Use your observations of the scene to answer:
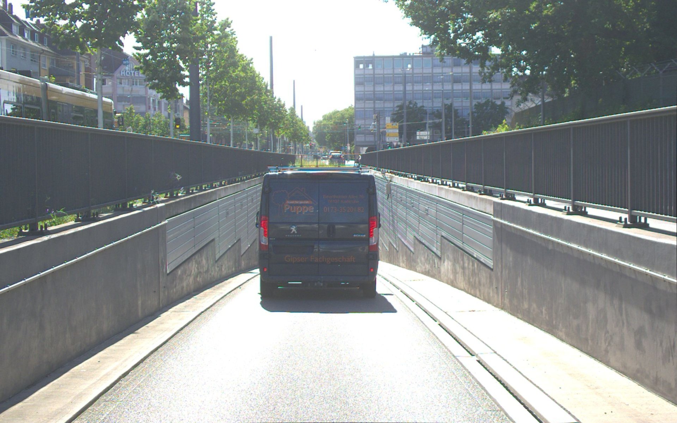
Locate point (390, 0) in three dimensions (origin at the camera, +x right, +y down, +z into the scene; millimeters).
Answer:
(2733, -10292, 60438)

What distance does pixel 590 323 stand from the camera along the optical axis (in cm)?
1187

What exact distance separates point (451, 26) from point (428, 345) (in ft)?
155

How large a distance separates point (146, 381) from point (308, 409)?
1873mm

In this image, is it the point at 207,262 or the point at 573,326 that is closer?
the point at 573,326

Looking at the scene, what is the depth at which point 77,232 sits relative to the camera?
11518 mm

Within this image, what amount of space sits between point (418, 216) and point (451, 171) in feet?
27.6

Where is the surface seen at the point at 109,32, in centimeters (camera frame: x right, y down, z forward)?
(-400, -307, 2131)

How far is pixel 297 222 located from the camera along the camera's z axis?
1971 centimetres

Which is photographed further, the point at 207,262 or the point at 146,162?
the point at 207,262

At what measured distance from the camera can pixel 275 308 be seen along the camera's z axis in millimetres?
18130

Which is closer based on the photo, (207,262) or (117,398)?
(117,398)

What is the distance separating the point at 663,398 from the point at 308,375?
3.14 m

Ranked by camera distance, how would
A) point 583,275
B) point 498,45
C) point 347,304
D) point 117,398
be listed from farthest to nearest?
point 498,45, point 347,304, point 583,275, point 117,398

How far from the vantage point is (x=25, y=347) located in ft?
29.9

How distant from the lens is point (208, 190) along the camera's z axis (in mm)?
24838

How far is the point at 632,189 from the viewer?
11132mm

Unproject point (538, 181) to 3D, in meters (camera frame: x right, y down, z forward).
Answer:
(2.70, -0.34, 16.14)

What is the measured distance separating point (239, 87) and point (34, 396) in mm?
33122

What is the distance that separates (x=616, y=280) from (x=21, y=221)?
17.0 feet

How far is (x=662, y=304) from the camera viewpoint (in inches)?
366

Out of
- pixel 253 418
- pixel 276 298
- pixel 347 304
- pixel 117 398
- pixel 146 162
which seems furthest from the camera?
pixel 276 298

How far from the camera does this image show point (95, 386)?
9610mm
